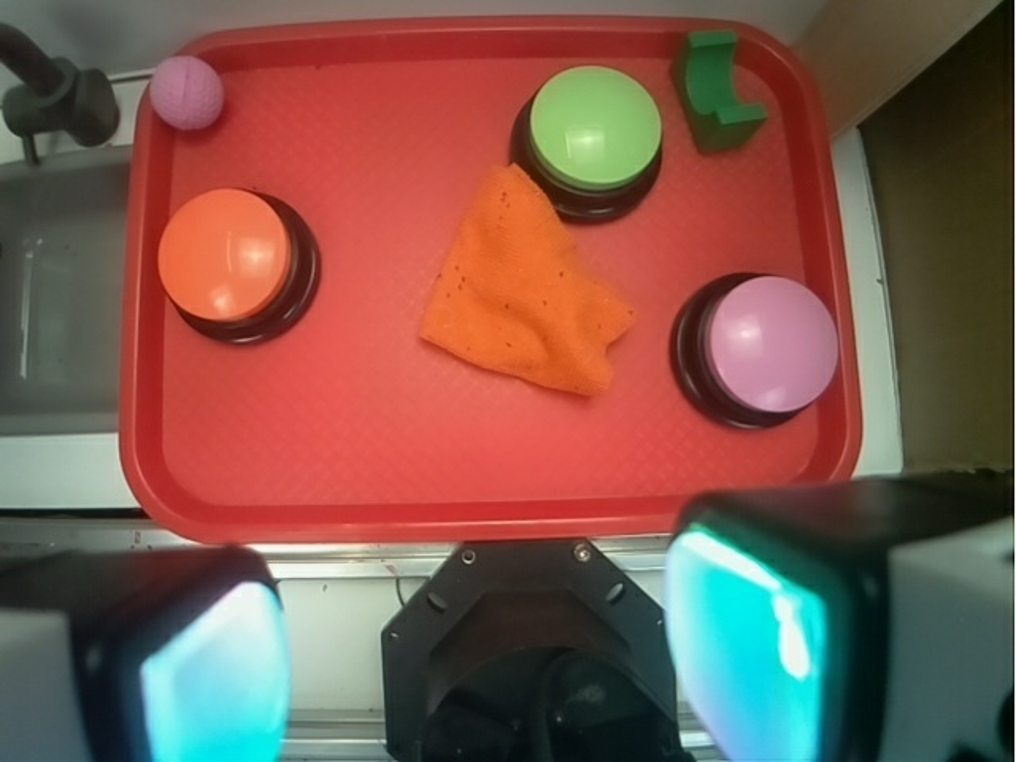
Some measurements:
How much is the width of the pink ball, in cm?
Answer: 4.0 cm
Now find how far the orange button at (227, 256) is from the green block at (718, 89). Report lengths in cm.
Answer: 28.6 cm
How far back from the lens is the pink button at (773, 340), in cm?
Answer: 25.8 cm
